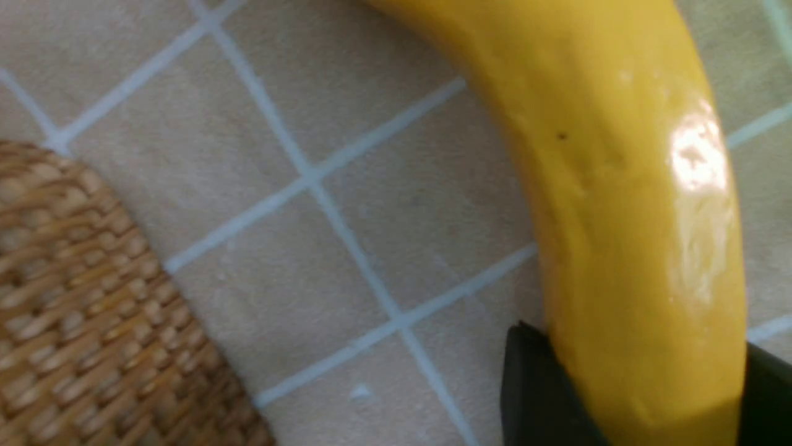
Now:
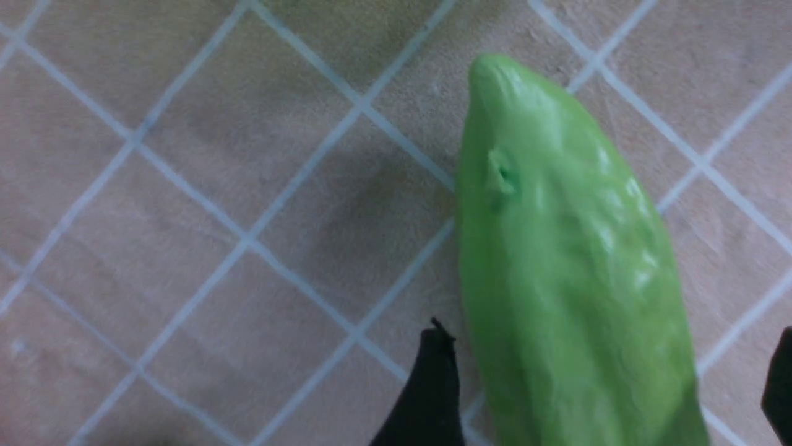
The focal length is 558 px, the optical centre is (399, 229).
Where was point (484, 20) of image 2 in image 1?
out of view
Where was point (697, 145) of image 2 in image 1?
out of view
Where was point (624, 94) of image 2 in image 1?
out of view
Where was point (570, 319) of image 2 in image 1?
out of view
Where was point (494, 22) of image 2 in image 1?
out of view
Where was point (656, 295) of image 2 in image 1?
out of view
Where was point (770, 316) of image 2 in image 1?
out of view
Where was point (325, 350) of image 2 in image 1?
out of view
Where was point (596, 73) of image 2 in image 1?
out of view
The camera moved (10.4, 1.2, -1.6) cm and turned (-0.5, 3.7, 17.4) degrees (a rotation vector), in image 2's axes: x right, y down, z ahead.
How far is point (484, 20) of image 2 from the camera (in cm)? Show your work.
Match in image 1: out of view, so can't triangulate
Depth by eye ≈ 14.6 cm
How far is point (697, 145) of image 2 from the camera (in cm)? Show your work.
Match in image 1: out of view, so can't triangulate
Depth by eye ≈ 14.9 cm
